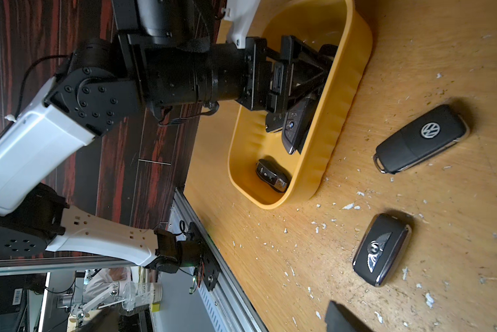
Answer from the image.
Suppose the image is mirrored so that its left and right trade places. Is the fob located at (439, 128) then on the right or left side?
(A) right
(B) left
B
To place a cup beside the car key located at (270, 173) on the side away from the fob, should it go left or right of the car key located at (270, 173) in the image?
(A) left
(B) right
A
If the car key located at (270, 173) were picked up and set down right beside the fob, would it have moved mostly away from the camera or toward the camera?
(A) toward the camera
(B) away from the camera
A
Which side of the car key located at (270, 173) is its far side from the gripper, left or right, as the camera sees it?
(A) right
(B) left
A
